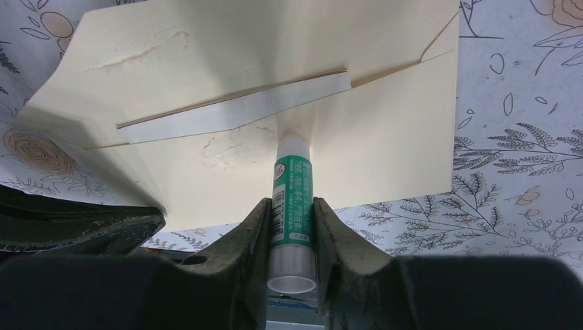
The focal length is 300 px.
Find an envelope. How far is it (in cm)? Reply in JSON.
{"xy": [163, 56], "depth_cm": 13.3}
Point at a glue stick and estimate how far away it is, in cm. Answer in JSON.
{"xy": [292, 256], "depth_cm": 11.3}
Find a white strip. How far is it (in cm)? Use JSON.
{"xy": [223, 116], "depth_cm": 15.5}
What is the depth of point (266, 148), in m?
0.170
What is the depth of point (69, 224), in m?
0.156
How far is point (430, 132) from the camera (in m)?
0.154
